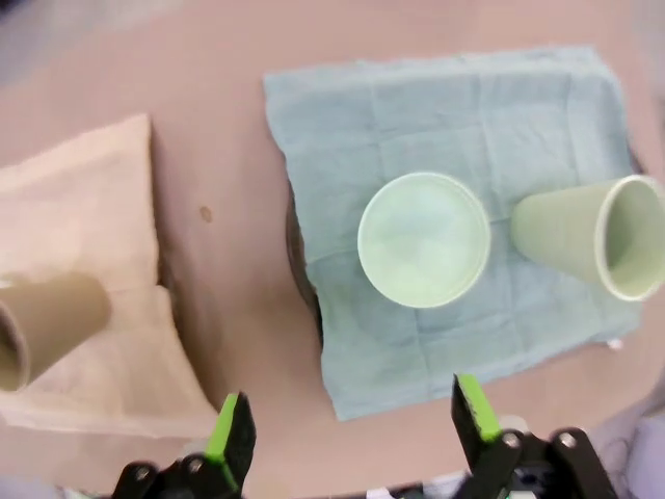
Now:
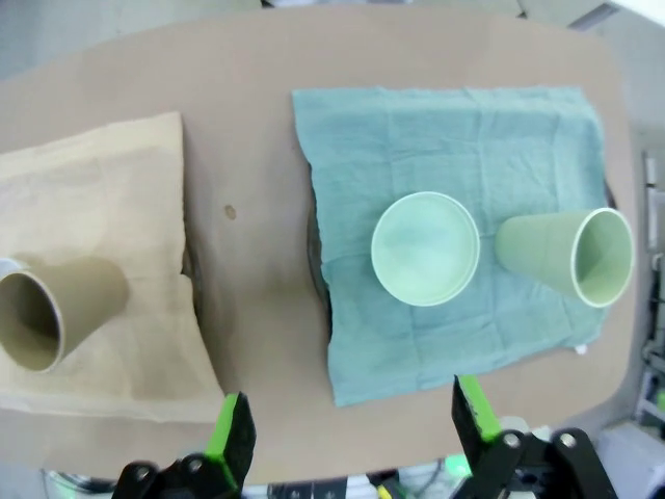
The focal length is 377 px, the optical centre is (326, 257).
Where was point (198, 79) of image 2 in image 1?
[165, 76]
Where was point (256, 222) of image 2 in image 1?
[236, 224]
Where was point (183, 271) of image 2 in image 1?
[160, 282]
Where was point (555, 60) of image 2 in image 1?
[561, 17]
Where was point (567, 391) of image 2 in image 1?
[601, 391]
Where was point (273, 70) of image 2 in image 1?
[244, 56]
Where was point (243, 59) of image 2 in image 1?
[211, 49]
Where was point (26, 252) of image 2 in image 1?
[13, 270]
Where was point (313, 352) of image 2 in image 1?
[310, 362]
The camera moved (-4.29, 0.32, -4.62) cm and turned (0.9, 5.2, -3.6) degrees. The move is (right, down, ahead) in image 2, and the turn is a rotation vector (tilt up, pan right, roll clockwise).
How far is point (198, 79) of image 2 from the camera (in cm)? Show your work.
Match in image 1: (165, 76)
Lens distortion: too large to triangulate
Depth ≈ 36.7 cm
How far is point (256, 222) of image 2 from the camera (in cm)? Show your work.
Match in image 1: (236, 224)
Lens distortion: small
Corrected for the turn = (236, 224) rotated by (-0.9, -5.2, 3.6) degrees = (201, 222)
Disparity in x = 201 − 256 = -55 px
Pixels from centre = 201 − 326 = -125 px
Depth = (focal length × move right − pixels from centre × move ahead) / disparity = (377 × (-4.29) − (-125) × (-4.62)) / (-55) = (-1617.33 − 577.5) / (-55) = -2194.83 / (-55) = 39.9 cm
